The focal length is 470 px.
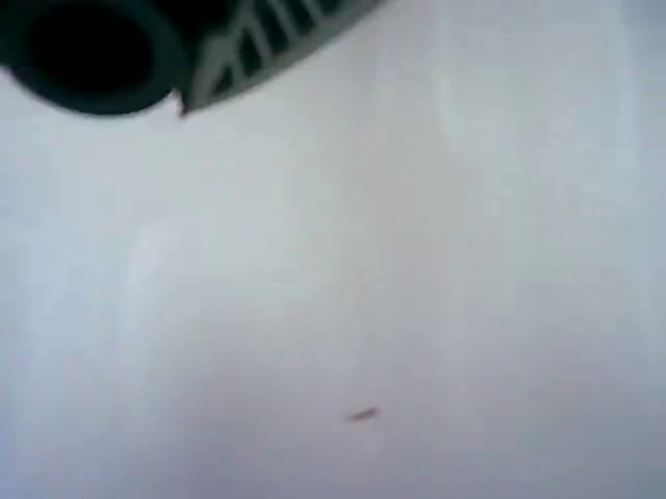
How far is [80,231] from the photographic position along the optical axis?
0.243 m

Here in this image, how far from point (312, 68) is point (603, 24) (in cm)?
12.1

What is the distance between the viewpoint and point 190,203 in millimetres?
232

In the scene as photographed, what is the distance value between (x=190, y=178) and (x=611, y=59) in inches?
7.56

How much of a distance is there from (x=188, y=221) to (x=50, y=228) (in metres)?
0.075

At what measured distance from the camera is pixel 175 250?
23.9 centimetres

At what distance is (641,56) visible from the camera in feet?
0.638

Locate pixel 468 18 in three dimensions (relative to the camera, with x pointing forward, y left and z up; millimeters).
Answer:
(198, -59, 94)

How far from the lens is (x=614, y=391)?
0.231 m

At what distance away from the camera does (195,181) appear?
229 millimetres

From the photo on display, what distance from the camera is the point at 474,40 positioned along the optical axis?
200mm

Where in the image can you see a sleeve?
[95,47]

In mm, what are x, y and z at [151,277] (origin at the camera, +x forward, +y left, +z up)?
(244, 90, -18)

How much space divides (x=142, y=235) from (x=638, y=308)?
9.48 inches

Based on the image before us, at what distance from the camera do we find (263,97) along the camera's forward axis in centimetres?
21.6
